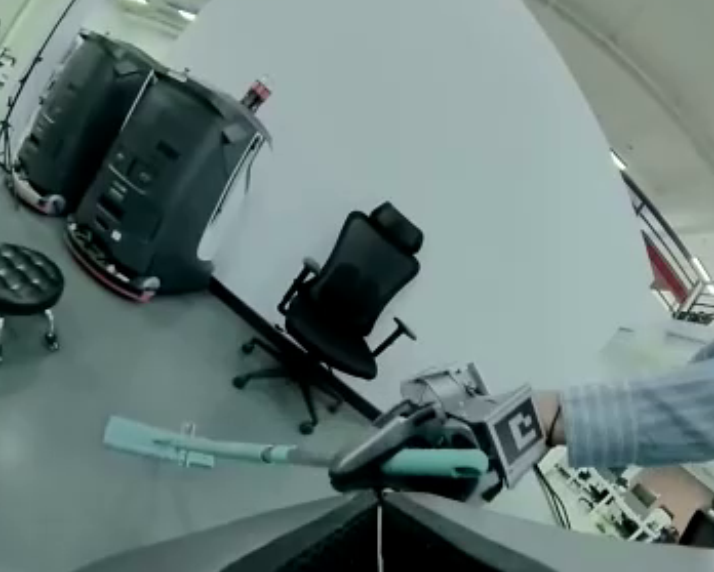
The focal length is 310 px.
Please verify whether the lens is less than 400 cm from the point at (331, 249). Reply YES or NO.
YES.

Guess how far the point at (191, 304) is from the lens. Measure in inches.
70.5 in.

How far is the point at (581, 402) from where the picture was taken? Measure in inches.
8.8 in.

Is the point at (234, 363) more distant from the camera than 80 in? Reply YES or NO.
NO.

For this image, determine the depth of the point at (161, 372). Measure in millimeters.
1133 mm.

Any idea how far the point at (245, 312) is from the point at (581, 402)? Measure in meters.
2.035 m.

